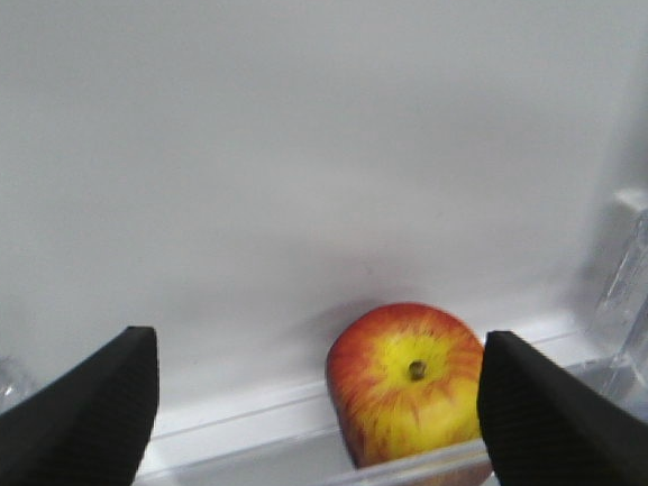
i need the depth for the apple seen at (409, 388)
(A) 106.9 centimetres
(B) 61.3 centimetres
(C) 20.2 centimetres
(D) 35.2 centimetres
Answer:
C
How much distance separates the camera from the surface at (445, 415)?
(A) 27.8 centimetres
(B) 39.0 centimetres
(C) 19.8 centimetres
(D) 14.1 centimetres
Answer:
C
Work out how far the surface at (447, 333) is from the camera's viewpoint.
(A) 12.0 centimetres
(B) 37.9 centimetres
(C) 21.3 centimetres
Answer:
C
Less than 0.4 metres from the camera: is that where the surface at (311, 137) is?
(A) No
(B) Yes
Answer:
B
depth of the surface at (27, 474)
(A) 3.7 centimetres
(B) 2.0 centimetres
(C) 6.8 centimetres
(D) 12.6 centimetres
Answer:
C
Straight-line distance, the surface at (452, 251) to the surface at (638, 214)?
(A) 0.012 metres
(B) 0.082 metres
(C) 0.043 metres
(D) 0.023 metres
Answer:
B
